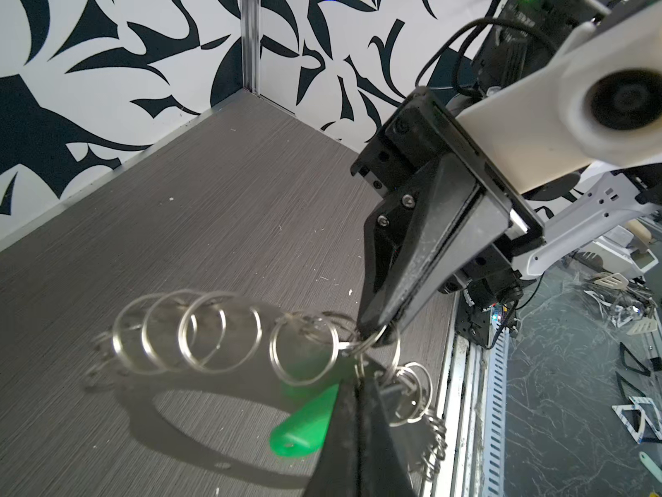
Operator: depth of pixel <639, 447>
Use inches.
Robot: 19 in.
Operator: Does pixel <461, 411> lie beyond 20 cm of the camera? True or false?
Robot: True.
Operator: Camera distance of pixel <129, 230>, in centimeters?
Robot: 52 cm.
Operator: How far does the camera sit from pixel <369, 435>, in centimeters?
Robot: 7 cm.
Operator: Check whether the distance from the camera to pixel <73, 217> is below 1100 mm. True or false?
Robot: True.
